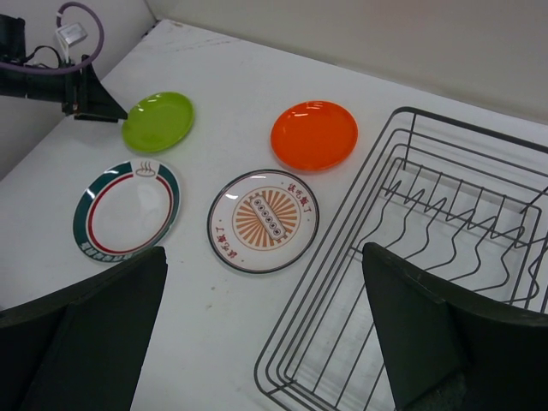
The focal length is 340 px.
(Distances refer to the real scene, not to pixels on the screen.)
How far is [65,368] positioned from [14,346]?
1.9cm

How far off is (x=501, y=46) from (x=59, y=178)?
31.41 inches

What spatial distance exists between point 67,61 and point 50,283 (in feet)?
1.246

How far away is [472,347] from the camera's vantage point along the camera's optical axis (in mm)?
65

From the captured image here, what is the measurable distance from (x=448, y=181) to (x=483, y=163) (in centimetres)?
6.6

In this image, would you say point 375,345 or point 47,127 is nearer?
point 375,345

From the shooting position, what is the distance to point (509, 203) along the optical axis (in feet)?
1.622

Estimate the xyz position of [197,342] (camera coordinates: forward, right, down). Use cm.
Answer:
(47.6, -11.1, 19.1)

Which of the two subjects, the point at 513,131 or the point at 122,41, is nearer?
the point at 513,131

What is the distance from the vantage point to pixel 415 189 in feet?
1.731

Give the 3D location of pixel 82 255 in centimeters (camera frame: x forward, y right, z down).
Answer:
(57.2, -32.9, 8.1)

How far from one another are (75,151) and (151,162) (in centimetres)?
19.8

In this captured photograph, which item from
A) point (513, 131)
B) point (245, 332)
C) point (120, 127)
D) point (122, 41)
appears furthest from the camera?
point (122, 41)

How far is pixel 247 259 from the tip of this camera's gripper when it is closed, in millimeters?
371

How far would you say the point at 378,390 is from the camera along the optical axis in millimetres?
414

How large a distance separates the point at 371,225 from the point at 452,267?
0.124 m

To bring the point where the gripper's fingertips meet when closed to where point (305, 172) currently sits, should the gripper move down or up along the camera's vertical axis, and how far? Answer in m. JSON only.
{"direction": "up", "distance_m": 0.079}

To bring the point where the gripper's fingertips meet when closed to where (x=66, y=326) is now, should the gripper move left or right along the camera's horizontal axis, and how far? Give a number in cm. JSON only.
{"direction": "left", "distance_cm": 4.4}

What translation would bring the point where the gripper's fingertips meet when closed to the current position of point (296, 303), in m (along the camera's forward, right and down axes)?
(0.330, 0.035, 0.116)

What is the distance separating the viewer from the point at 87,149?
0.685 m

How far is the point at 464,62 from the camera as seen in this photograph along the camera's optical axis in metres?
0.541

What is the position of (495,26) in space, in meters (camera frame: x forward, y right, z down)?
(0.475, 0.312, -0.258)

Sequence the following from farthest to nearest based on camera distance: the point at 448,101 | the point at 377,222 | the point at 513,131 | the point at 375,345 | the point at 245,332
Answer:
the point at 448,101, the point at 513,131, the point at 377,222, the point at 245,332, the point at 375,345

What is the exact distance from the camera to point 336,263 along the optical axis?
496mm

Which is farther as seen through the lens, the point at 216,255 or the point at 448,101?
the point at 448,101

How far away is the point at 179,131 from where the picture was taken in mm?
658

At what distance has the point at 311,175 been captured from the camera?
56.9 cm
